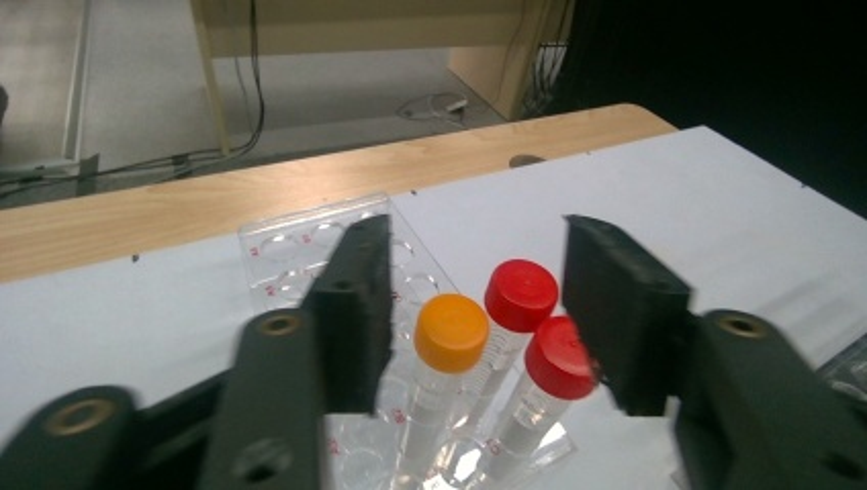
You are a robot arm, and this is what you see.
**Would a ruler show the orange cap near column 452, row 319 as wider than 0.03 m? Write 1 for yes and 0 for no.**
0

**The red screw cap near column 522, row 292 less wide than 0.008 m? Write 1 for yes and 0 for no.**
0

